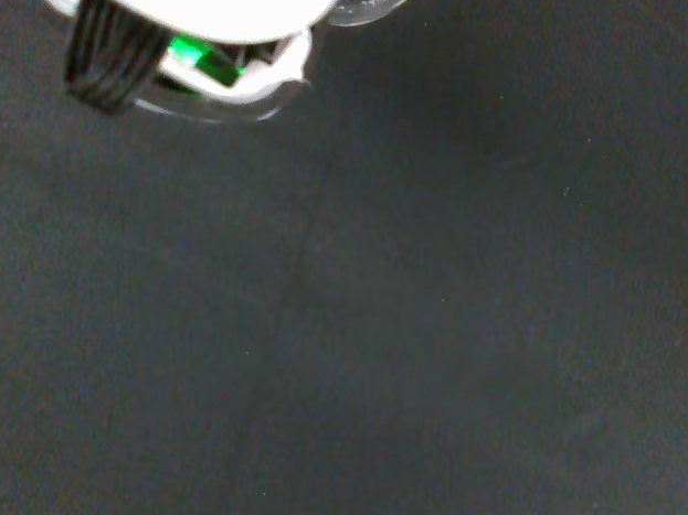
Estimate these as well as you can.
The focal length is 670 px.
Which one is more in the foreground, the surface at x=419, y=33 or the surface at x=645, y=41?
the surface at x=419, y=33
how far away is the surface at x=393, y=183 from the surface at x=645, y=41
32.2 cm
Checking: how far is the surface at x=657, y=197 from my camera right now?
52.5 cm
Which is more close to camera, the surface at x=558, y=200 or the surface at x=409, y=253?
the surface at x=409, y=253
Kindly provide the distance between the surface at x=104, y=502 and the surface at x=419, y=33.
33.7 cm
